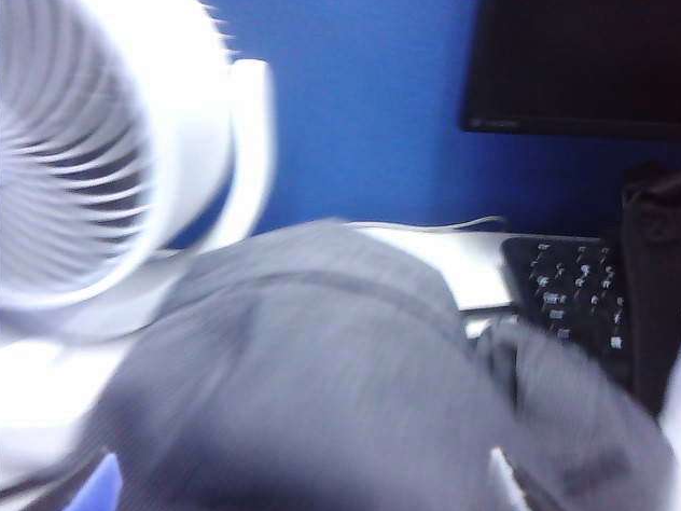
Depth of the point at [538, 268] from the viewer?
380mm.

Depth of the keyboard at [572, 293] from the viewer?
351mm.

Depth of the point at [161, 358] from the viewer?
174mm.

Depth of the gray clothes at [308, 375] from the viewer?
146mm.

